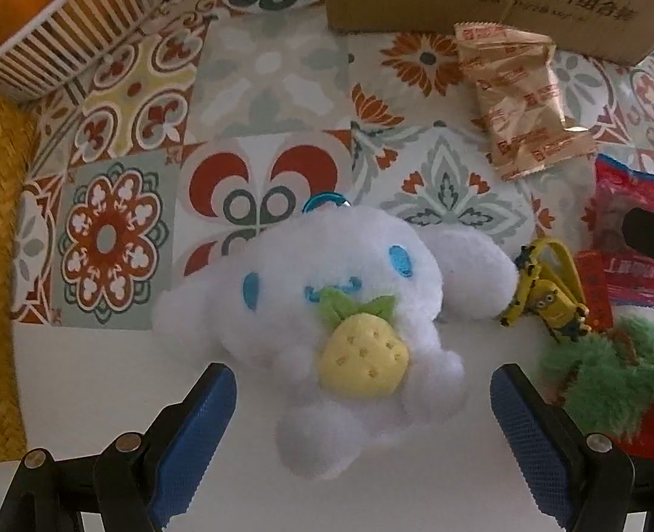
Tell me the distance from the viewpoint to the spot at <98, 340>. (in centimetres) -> 17.3 centimetres or so.
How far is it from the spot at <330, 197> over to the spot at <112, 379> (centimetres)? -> I'd say 15.0 centimetres.
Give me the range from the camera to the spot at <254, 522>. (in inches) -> Depth: 6.0 inches.
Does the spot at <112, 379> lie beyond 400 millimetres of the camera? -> nope
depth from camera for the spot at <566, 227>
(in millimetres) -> I'd say 163 millimetres.
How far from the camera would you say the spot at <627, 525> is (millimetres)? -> It's 130 millimetres away.
